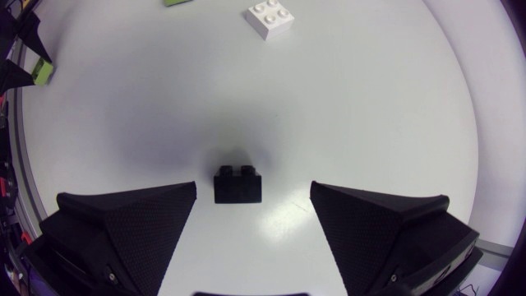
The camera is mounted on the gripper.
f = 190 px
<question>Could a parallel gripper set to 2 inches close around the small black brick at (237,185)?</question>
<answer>yes</answer>
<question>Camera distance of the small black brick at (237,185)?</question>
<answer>Close to 12.0 centimeters.</answer>
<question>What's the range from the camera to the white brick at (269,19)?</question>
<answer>Approximately 13.9 centimeters.</answer>
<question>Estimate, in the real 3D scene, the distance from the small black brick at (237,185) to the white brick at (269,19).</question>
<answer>Looks like 13.8 centimeters.</answer>
